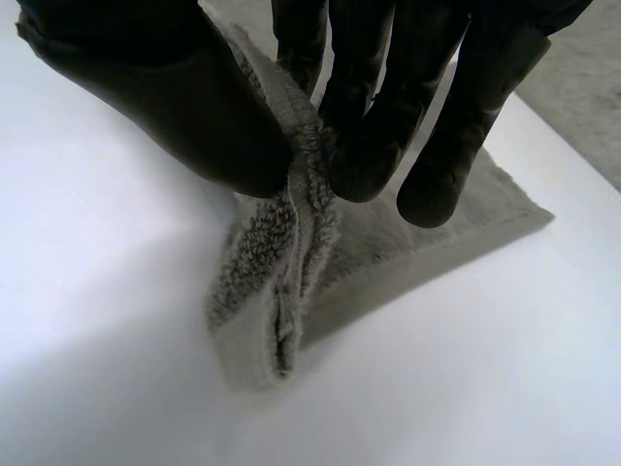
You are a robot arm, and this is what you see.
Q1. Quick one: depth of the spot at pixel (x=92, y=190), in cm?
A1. 20.4 cm.

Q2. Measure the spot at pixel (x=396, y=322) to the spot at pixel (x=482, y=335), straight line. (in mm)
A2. 70 mm.

